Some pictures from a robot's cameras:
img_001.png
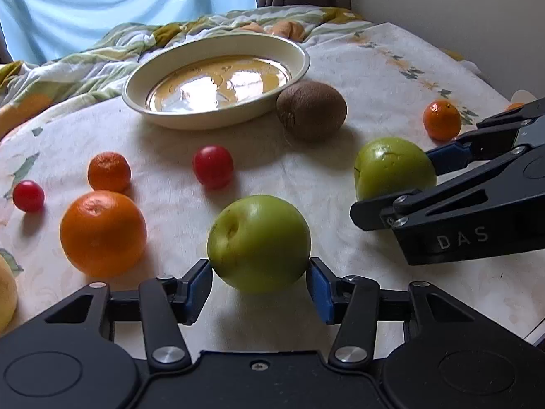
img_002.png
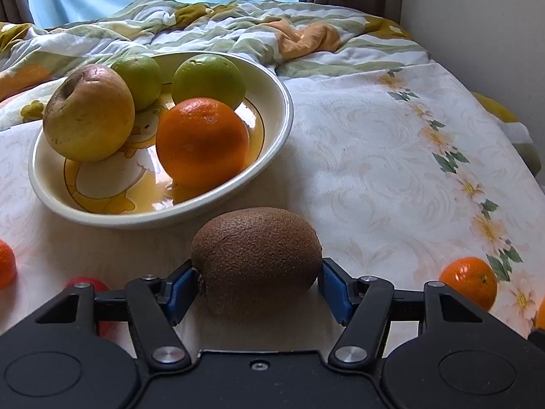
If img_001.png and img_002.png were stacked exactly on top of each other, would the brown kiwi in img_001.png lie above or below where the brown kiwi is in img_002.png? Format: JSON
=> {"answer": "above"}
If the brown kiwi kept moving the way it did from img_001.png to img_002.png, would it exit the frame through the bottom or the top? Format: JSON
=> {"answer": "the bottom"}
